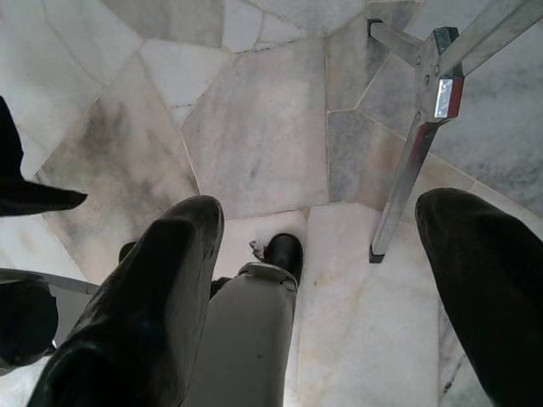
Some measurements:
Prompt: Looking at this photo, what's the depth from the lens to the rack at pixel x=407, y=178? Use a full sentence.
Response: Measured from the camera, the rack at pixel x=407, y=178 is 420 millimetres away.

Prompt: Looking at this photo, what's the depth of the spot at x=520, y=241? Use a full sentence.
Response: Measured from the camera, the spot at x=520, y=241 is 66 millimetres away.

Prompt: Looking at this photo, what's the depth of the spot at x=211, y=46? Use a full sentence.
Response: Measured from the camera, the spot at x=211, y=46 is 669 millimetres away.

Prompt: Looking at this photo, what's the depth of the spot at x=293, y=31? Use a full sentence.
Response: Measured from the camera, the spot at x=293, y=31 is 648 millimetres away.

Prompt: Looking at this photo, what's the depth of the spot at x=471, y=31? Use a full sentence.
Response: Measured from the camera, the spot at x=471, y=31 is 244 millimetres away.

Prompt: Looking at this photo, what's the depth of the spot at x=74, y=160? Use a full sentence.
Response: Measured from the camera, the spot at x=74, y=160 is 702 millimetres away.

